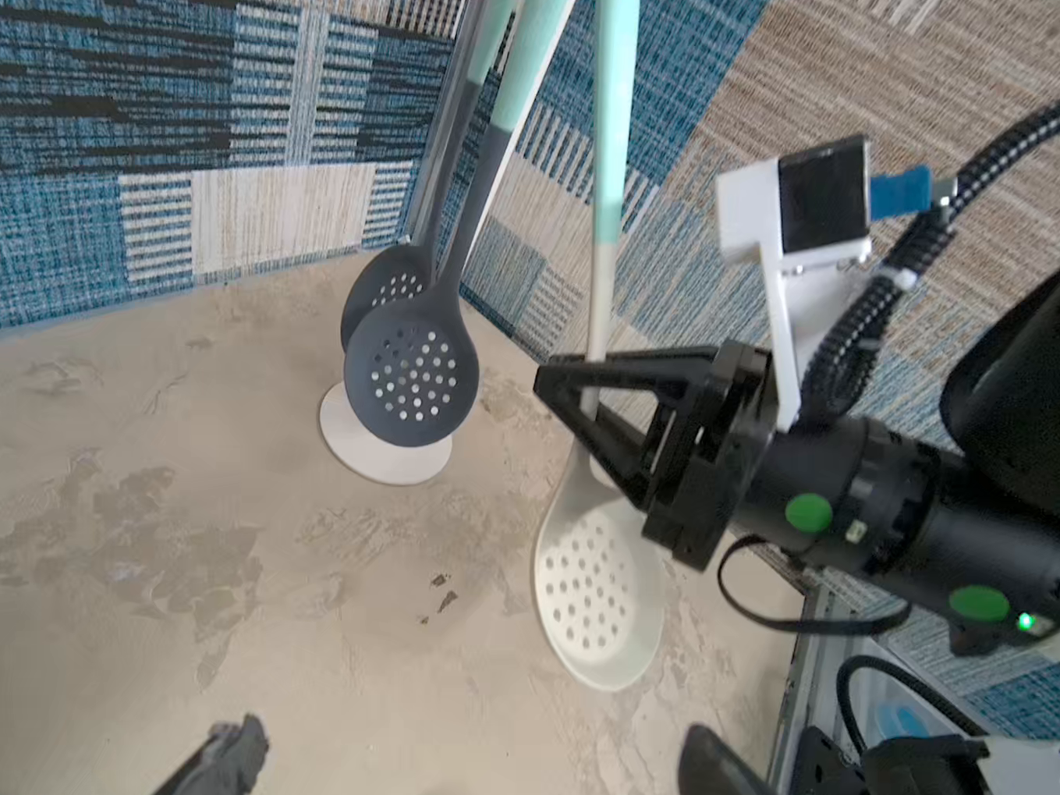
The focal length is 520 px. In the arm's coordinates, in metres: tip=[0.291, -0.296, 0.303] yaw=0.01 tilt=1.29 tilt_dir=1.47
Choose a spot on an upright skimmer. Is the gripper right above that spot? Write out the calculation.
Upright skimmer: at (597, 587)
Where the gripper would land: below the picture
Error right in the picture ≈ 0.117 m
Error up in the picture ≈ 0.122 m
Picture right, in the arm's axes = (cos(yaw), sin(yaw)) = (cos(0.01), sin(0.01)) = (1.000, 0.010)
Picture up, in the arm's axes = (-sin(yaw), cos(yaw)) = (-0.010, 1.000)
Move = error right · picture right + error up · picture up = 0.117 · (1.000, 0.010) + 0.122 · (-0.010, 1.000) = (0.116, 0.123) m
Goal = tip + move = (0.291, -0.296) + (0.116, 0.123) = (0.407, -0.173) m
Length of the move = √(0.116² + 0.123²) = 0.169 m
Lined up (within 0.02 m)? 0.169 ≥ 0.02, so no
